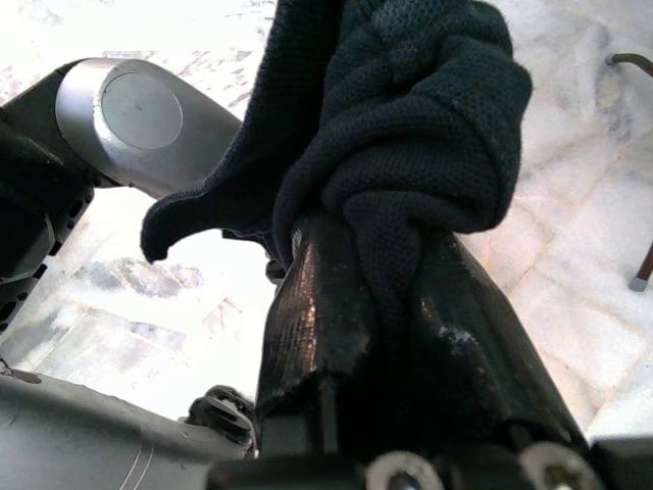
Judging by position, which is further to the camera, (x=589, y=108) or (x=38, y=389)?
(x=589, y=108)

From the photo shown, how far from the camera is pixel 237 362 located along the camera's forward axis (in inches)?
32.79

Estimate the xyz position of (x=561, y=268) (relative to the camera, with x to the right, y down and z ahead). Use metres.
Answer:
(0.514, 0.061, 0.903)

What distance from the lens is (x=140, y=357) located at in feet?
2.82

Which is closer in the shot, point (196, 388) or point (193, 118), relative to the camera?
point (193, 118)

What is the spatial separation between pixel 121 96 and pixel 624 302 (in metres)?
0.98

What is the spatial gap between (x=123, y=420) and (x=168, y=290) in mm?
632

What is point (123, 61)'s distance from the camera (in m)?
0.26

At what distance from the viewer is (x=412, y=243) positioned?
60 mm

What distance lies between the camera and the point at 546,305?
2.863ft

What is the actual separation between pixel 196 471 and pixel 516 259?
0.81 meters

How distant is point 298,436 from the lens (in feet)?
0.23

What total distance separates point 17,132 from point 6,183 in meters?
0.03

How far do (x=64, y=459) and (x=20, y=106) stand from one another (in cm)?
22.5

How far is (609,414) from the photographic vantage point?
2.530 ft

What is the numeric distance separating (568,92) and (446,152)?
1202 millimetres

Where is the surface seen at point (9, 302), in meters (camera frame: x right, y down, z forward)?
(-0.201, 0.039, 0.260)

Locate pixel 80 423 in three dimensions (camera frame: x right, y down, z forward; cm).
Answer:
(-16.9, 12.4, 28.0)

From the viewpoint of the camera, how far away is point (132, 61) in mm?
264

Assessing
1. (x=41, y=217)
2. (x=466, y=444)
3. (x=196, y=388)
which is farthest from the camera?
(x=196, y=388)

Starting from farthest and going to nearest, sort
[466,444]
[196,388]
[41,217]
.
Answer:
1. [196,388]
2. [41,217]
3. [466,444]

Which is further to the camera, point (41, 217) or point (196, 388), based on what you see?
point (196, 388)

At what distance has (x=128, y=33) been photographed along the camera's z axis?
1.05 metres
